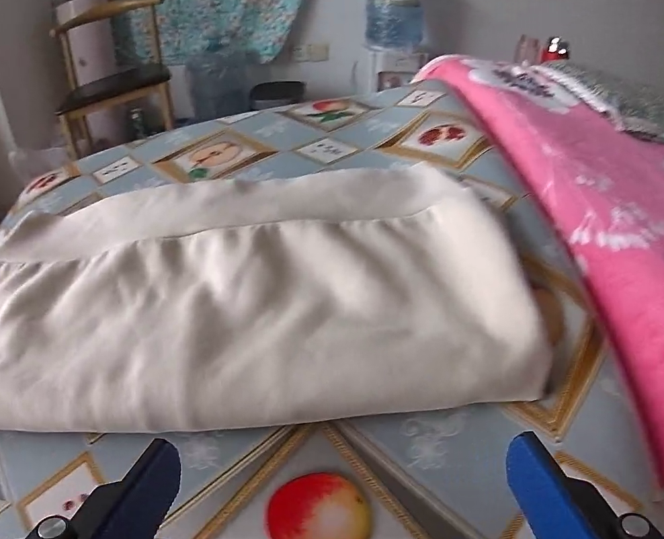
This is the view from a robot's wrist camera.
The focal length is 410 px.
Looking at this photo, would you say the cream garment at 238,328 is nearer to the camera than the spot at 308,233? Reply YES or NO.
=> YES
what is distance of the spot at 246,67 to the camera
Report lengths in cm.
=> Somewhere near 169.4 centimeters.
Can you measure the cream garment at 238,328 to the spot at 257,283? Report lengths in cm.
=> Roughly 3.8 centimeters.
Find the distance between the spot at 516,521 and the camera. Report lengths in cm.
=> 17.4 centimeters or so.
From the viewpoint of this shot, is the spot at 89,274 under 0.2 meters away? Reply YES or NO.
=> NO
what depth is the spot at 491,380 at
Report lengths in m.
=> Around 0.213 meters.
